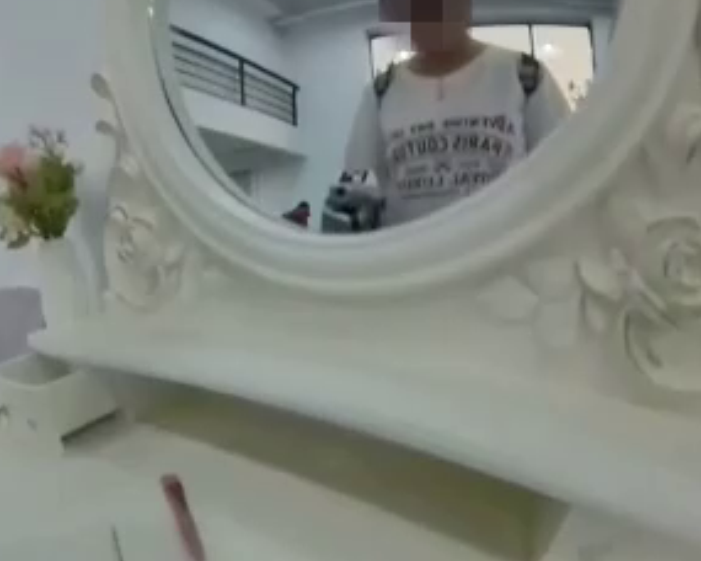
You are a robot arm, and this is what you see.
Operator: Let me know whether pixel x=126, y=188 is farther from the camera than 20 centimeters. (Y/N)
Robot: Y
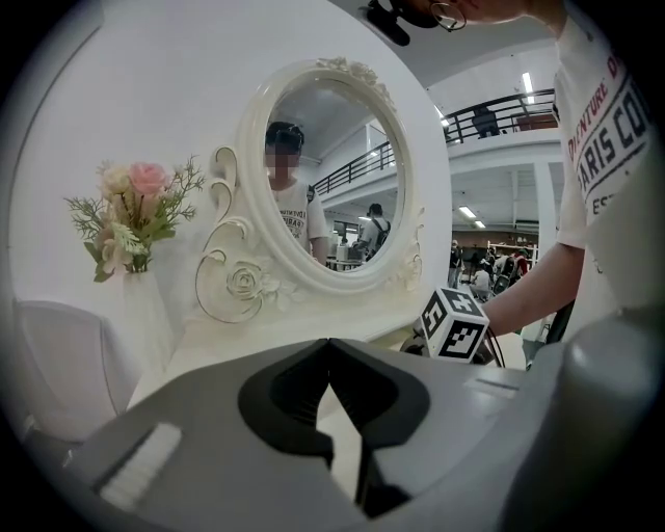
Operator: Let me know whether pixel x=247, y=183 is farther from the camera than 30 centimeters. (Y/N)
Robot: N
